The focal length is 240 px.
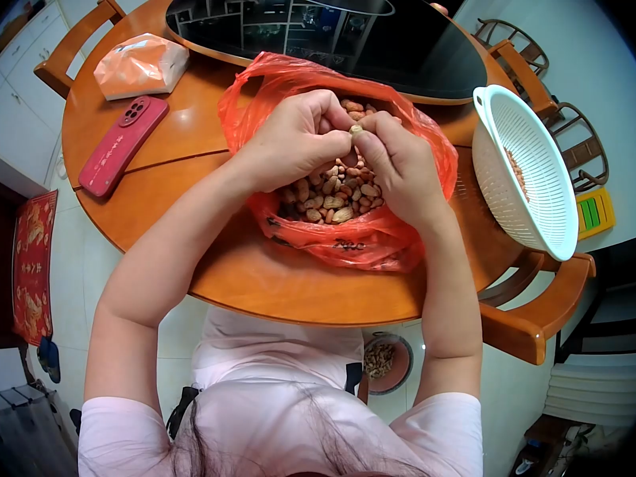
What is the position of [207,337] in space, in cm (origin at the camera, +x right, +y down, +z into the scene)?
(-22.4, 20.2, 43.0)

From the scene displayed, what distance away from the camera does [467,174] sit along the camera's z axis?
35.3cm

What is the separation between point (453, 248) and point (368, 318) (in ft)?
0.411

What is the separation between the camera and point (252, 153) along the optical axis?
0.174 metres

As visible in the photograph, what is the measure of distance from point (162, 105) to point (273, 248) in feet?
0.865

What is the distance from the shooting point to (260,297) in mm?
251

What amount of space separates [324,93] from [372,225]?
0.423 feet

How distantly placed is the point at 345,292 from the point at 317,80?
253 mm

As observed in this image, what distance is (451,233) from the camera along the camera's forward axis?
217 mm

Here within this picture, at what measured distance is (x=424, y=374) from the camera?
0.273 m

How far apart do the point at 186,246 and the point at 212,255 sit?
0.067 metres

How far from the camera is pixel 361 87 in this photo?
243mm

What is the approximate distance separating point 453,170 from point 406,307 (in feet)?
0.574

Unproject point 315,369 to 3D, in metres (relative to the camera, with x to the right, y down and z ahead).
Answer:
(-0.002, 0.268, 0.447)

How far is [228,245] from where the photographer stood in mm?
252

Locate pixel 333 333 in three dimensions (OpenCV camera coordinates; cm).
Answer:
(3.6, 21.1, 51.1)

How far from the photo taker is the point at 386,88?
0.232 meters

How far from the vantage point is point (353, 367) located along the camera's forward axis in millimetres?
452
